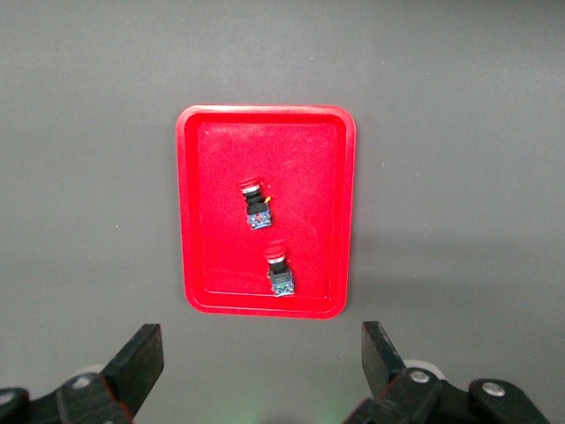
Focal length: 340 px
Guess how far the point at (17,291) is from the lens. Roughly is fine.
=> 621 millimeters
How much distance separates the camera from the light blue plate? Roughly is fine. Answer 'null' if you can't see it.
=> null
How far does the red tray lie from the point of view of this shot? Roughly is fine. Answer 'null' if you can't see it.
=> 579 millimeters
